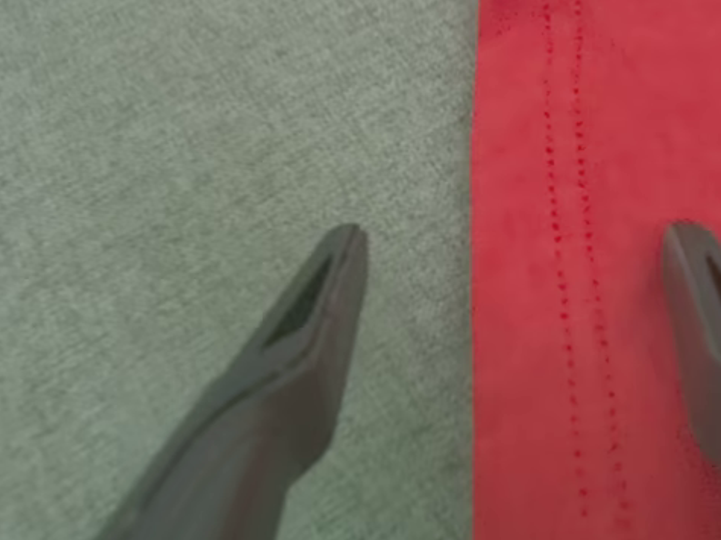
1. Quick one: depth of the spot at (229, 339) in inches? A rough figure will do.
Estimated at 5 inches.
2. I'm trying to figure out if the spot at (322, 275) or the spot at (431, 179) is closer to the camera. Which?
The closer one is the spot at (322, 275).
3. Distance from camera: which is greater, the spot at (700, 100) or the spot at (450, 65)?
The spot at (450, 65) is further.
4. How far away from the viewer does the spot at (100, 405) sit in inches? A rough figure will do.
Maybe 5 inches.
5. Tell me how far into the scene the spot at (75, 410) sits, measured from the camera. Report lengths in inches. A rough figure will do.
5 inches from the camera.
